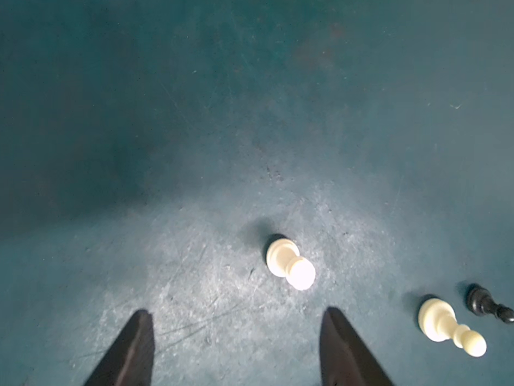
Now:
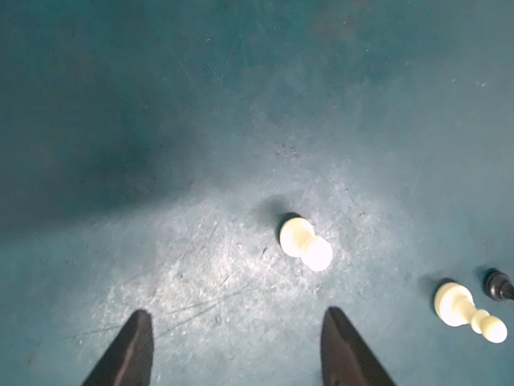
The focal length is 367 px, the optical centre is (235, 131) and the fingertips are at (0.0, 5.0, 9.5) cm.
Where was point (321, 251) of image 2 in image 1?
[303, 272]
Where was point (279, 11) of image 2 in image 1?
[261, 43]
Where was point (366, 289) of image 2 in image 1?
[352, 307]
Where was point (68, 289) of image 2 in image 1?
[62, 313]
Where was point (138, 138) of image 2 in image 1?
[129, 165]
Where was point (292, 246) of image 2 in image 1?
[277, 267]
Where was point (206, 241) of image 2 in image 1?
[195, 264]
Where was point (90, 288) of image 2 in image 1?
[83, 311]
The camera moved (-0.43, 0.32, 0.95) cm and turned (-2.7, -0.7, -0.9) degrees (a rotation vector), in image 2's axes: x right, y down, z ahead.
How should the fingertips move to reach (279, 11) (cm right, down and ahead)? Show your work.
Match in image 1: (261, 43)
Lens distortion: small, but non-square pixels can throw off triangulation
Depth ≈ 17.2 cm
Right of the camera ≈ 2.0 cm
Down from the camera ≈ -5.3 cm
Offset = (right, down, depth) − fingertips = (2.0, -5.3, 17.2) − (0.0, 5.0, 9.5) = (2.0, -10.3, 7.7) cm
Between the fingers? no
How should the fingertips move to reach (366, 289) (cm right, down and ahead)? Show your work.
Match in image 1: (352, 307)
Lens distortion: small
Corrected for the turn = (352, 307) rotated by (2.7, 0.7, 0.9) degrees = (352, 289)
Disparity in x = 352 − 366 = -14 px
Pixels from centre = 352 − 235 = 117 px
Depth = (focal length × move right − pixels from centre × move ahead) / disparity = (367 × (-0.43) − 117 × 0.95) / (-14) = (-157.81 − 111.15) / (-14) = -268.96 / (-14) = 19.2 cm
Right of the camera ≈ 6.9 cm
Down from the camera ≈ 7.7 cm
Offset = (right, down, depth) − fingertips = (6.9, 7.7, 19.2) − (0.0, 5.0, 9.5) = (6.9, 2.7, 9.7) cm
Between the fingers? no
